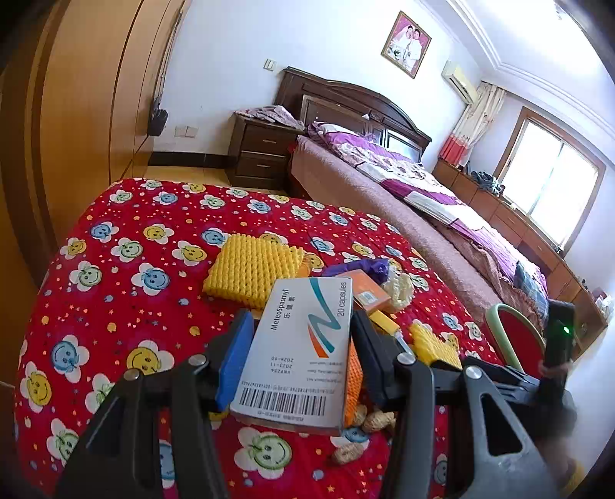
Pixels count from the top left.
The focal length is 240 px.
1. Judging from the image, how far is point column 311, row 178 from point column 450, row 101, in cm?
268.0 centimetres
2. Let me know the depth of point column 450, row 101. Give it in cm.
229.1 centimetres
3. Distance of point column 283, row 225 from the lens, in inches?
13.8 inches
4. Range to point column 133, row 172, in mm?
890 millimetres
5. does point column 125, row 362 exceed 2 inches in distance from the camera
yes
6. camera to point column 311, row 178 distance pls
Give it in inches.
58.5 inches
